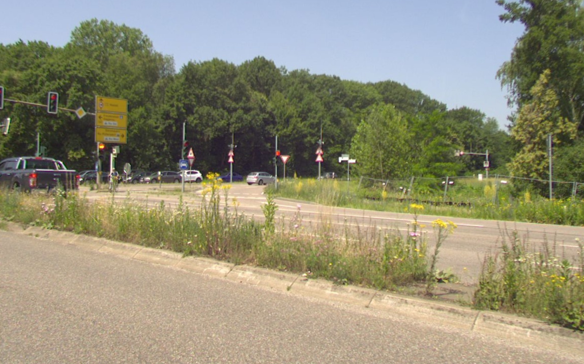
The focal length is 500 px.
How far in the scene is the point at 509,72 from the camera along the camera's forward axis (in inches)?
2203

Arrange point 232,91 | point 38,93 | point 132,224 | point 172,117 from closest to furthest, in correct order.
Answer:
point 132,224, point 38,93, point 172,117, point 232,91

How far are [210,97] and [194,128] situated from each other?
5926mm

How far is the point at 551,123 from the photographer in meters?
43.4

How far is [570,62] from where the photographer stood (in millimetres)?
46369

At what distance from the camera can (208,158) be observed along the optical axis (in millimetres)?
77615

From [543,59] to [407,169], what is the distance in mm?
15597

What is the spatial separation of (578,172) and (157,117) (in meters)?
56.6

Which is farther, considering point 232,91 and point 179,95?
point 232,91

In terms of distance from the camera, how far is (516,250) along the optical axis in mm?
10735

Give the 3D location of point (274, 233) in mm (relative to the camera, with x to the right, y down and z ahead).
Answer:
(-434, 1203, 12159)

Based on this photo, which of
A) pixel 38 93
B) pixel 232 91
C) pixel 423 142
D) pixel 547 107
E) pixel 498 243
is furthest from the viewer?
pixel 232 91

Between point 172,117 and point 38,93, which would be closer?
point 38,93

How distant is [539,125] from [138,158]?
49.7 metres

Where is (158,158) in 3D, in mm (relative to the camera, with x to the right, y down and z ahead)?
(-20710, -3517, 76750)

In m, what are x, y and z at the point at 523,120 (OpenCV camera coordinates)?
(19.45, -5.07, 43.10)

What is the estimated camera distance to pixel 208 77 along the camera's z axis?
7747 centimetres

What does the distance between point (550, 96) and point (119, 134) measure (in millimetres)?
34416

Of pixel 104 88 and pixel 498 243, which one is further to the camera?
pixel 104 88

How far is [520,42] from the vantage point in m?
45.5

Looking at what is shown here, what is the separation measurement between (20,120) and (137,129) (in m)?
14.2

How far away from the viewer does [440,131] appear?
45.5 meters

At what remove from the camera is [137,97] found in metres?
66.9
